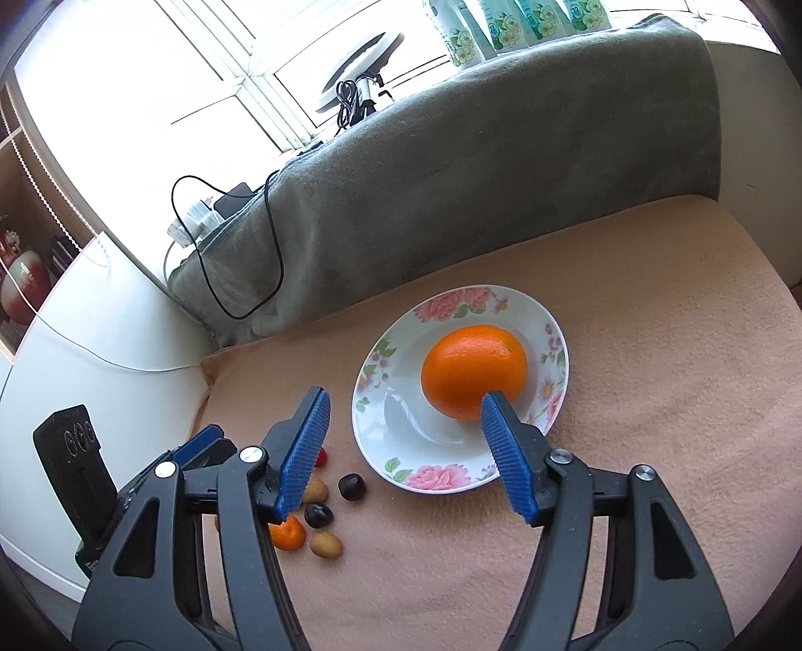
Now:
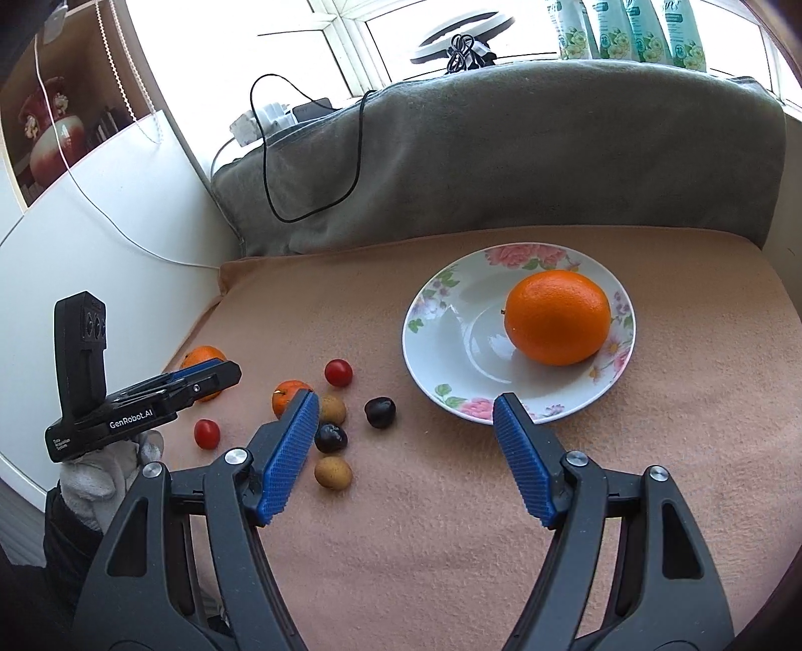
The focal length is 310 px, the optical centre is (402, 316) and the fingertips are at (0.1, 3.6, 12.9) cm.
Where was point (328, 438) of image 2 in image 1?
[315, 517]
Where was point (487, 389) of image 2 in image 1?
[434, 454]
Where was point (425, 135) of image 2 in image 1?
[326, 212]
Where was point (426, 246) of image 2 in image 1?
[370, 309]
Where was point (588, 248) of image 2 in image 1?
[521, 272]
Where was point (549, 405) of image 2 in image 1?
[485, 465]
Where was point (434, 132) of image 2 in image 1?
[333, 208]
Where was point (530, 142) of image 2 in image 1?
[429, 185]
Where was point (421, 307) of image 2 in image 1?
[365, 385]
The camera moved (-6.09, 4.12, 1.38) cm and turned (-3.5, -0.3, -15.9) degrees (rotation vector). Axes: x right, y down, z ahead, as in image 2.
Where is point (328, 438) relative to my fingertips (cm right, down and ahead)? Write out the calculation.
In image 1: (315, 517)
Lens distortion: too large to triangulate
Estimated depth ≈ 21.0 cm
Right of the camera ≈ -5.4 cm
Down from the camera ≈ 9.0 cm
From the fingertips = (right, down, depth) − fingertips = (-5.4, 9.0, 21.0) − (0.1, 3.6, 12.9) = (-5.5, 5.4, 8.1) cm
Is that point where the fingertips would close? no
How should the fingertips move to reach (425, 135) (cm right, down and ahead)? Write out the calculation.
In image 1: (326, 212)
Lens distortion: too large to triangulate
Estimated depth ≈ 26.3 cm
Right of the camera ≈ 2.2 cm
Down from the camera ≈ -17.5 cm
From the fingertips = (right, down, depth) − fingertips = (2.2, -17.5, 26.3) − (0.1, 3.6, 12.9) = (2.1, -21.1, 13.4) cm
Is that point where the fingertips would close? no
